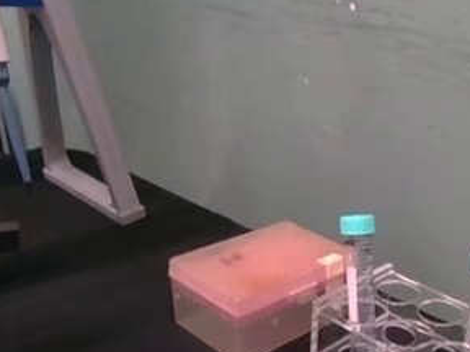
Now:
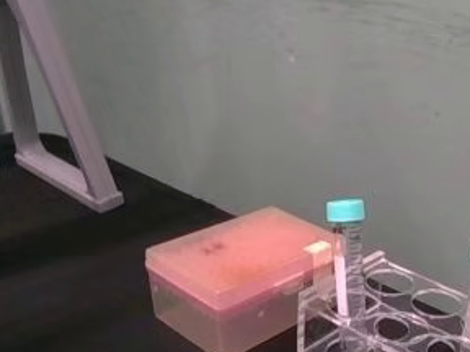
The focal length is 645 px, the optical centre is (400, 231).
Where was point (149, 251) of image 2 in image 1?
[172, 261]
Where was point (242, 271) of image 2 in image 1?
[259, 280]
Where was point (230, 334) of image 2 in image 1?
[247, 340]
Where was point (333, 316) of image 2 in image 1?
[345, 323]
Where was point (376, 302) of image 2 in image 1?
[384, 311]
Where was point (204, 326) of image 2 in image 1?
[223, 332]
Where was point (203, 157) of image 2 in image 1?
[218, 173]
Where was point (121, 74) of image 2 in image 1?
[140, 92]
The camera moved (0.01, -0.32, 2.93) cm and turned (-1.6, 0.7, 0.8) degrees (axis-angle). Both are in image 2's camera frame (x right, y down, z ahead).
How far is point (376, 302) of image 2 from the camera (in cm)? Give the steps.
In image 1: (384, 311)
Lens distortion: small
Without the rotation = (384, 311) rotated by (1.6, -0.7, -0.8) degrees = (377, 293)
Parallax in y = 293 - 302 = -9 px, too small to triangulate
Estimated depth: about 39.1 cm
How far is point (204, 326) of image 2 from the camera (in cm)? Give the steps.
In image 1: (223, 332)
Lens distortion: small
Without the rotation = (223, 332) rotated by (1.6, -0.7, -0.8) degrees = (217, 316)
Parallax in x = 217 - 204 = 13 px
Pixels from centre = 217 - 400 = -183 px
Depth = (focal length * move right - pixels from centre * move ahead) / parallax = (645 * 0.01 - (-183) * 2.93) / 13 = (6.45 - (-536.19)) / 13 = 542.64 / 13 = 41.7 cm
